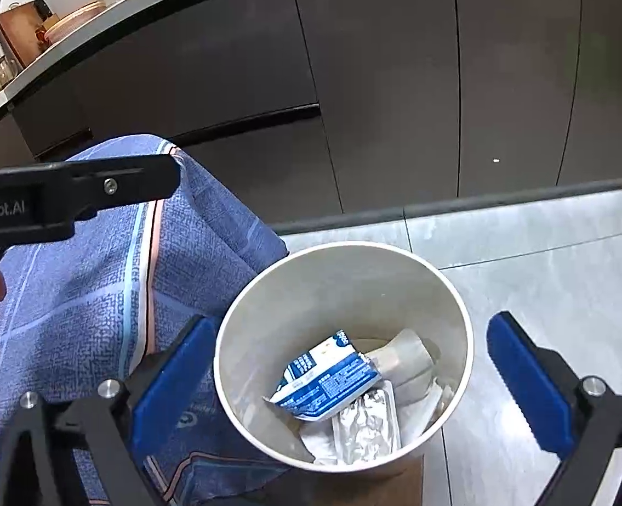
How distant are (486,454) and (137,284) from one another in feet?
2.100

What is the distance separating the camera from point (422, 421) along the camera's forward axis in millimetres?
320

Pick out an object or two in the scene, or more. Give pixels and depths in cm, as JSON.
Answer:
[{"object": "grey tiled floor", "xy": [599, 273], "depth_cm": 65.3}, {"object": "round white bin", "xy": [243, 311], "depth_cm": 28.9}, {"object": "crinkled silver foil pouch", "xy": [366, 426], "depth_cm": 31.5}, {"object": "pale plastic tub", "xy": [407, 358], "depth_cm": 33.6}, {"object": "blue patterned cloth", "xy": [78, 294], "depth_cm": 19.0}]

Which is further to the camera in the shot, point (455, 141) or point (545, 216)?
point (545, 216)

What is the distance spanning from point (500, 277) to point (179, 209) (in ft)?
2.544

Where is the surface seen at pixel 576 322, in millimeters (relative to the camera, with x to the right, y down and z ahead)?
(612, 184, 600)

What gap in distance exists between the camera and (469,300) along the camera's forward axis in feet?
2.440

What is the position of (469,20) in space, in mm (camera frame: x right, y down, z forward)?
(328, -495, 534)

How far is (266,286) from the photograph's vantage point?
30.5cm

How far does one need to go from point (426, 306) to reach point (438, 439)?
0.423 meters

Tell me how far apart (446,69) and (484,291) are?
0.538 metres

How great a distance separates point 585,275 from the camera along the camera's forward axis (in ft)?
2.185

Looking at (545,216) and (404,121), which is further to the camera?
(545,216)

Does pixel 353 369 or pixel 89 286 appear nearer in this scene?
pixel 89 286

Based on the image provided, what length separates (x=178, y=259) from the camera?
232mm

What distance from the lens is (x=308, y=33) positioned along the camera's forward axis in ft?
1.984

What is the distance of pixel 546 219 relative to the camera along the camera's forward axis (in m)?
0.826

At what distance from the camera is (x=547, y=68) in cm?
57.4
